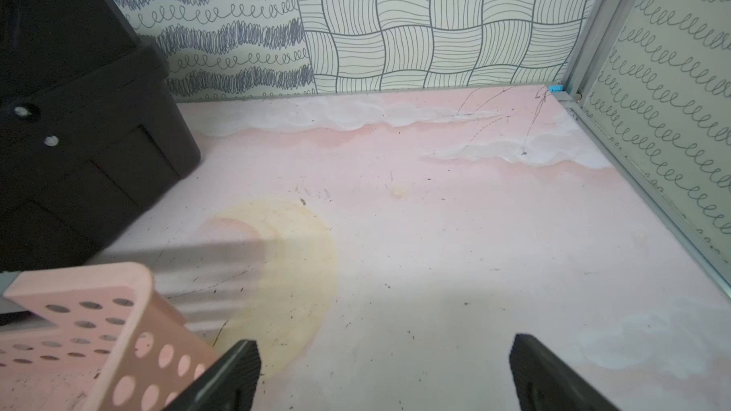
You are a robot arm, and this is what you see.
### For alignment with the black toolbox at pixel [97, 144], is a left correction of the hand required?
yes

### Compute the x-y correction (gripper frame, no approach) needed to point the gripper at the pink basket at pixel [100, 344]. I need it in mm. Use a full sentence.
The in-plane displacement from the gripper axis to the pink basket at pixel [100, 344] amounts to 157 mm to the left and 47 mm down.

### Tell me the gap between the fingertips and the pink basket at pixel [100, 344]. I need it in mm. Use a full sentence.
The Euclidean distance from the gripper fingertips to the pink basket at pixel [100, 344] is 168 mm.

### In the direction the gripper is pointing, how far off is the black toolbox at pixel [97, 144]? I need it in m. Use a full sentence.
Along where the gripper points, the separation between its tips and the black toolbox at pixel [97, 144] is 0.127 m.

